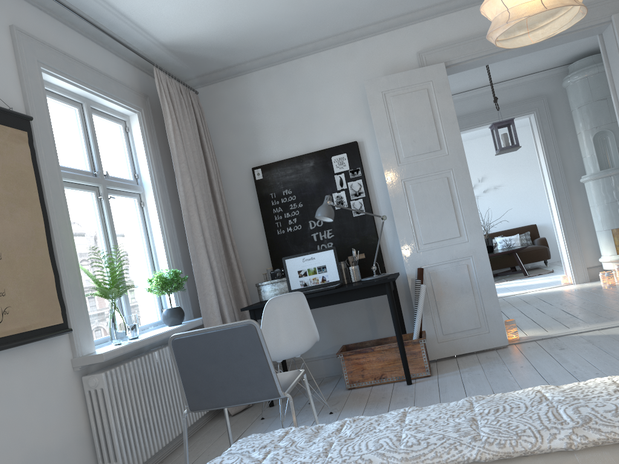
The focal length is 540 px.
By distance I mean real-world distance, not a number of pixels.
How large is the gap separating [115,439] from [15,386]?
1.96 ft

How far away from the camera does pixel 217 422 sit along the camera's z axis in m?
3.85

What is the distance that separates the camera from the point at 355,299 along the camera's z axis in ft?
12.6

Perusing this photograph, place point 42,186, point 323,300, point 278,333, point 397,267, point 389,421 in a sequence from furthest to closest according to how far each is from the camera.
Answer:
point 397,267 > point 323,300 > point 278,333 > point 42,186 > point 389,421

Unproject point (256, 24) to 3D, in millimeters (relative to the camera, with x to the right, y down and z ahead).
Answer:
(-402, -1634, 4026)

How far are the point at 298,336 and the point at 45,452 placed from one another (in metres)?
1.54

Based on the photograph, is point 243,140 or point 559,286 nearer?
point 243,140

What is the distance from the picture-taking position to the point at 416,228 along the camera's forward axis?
4324 millimetres

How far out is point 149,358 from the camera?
319 centimetres

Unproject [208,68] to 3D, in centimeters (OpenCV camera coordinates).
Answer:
(-88, -150, 465)

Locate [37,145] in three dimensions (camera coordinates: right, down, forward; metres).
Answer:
(-1.42, -0.50, 2.80)

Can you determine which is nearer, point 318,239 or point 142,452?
point 142,452

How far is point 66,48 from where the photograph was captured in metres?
3.30

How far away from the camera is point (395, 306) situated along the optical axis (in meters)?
3.78

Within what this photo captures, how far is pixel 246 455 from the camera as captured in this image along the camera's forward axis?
1147mm

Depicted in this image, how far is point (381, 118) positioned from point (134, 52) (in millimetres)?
1938

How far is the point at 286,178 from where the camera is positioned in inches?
183

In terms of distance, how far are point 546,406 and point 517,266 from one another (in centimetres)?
1061

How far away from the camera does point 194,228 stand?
4013mm

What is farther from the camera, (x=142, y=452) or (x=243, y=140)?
(x=243, y=140)

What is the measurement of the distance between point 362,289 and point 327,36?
2.19 m

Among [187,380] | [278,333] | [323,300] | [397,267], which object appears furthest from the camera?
[397,267]

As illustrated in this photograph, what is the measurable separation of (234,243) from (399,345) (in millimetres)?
1708
